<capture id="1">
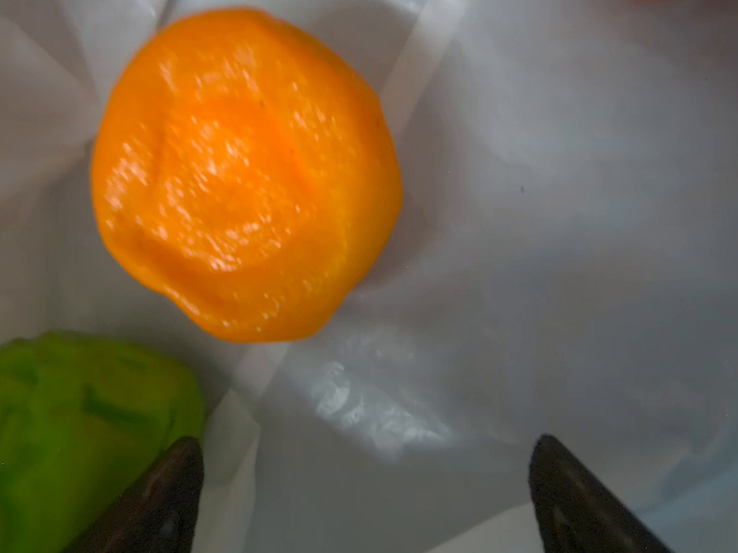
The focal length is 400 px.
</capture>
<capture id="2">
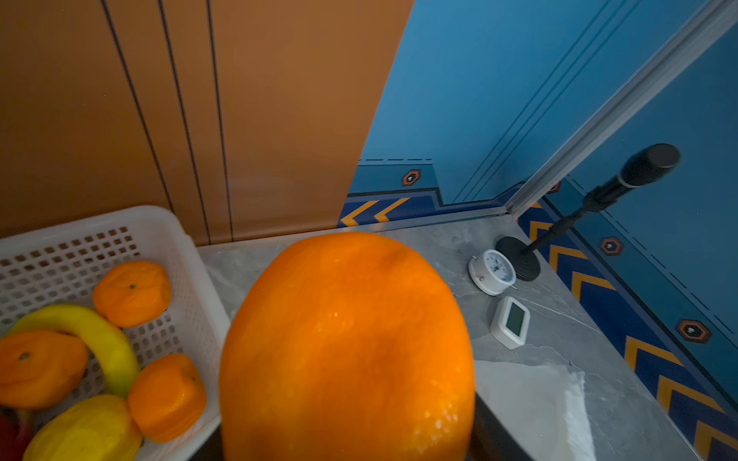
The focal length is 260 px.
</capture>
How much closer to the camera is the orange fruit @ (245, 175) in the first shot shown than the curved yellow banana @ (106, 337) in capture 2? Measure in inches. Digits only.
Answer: 7.9
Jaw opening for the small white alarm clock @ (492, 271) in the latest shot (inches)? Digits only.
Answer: 3.7
